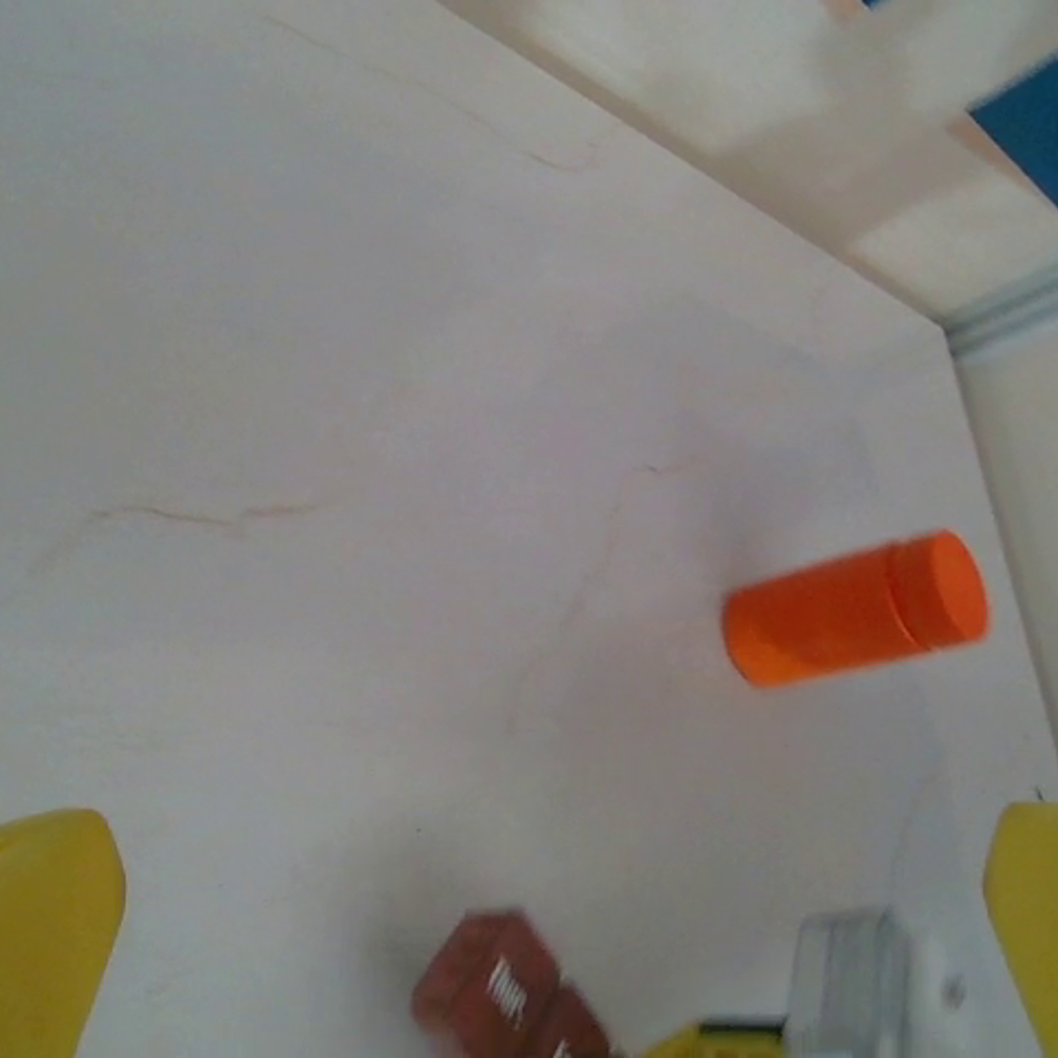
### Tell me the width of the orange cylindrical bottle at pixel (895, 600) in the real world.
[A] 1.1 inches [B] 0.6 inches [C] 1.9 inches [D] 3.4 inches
C

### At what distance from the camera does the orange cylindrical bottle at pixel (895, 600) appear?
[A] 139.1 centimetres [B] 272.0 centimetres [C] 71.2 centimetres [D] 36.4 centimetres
D

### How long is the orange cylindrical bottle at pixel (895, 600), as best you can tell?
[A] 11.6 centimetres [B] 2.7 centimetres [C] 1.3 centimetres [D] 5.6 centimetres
A

